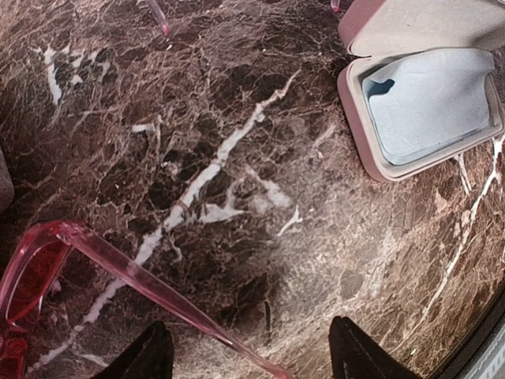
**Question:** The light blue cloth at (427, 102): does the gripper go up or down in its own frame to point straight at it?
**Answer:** Up

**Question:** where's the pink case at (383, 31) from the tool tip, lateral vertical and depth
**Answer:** 6.3 cm to the right / 11.5 cm up / 6.4 cm forward

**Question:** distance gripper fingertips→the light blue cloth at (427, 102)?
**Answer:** About 16.8 cm

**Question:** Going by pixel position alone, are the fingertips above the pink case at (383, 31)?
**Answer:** No

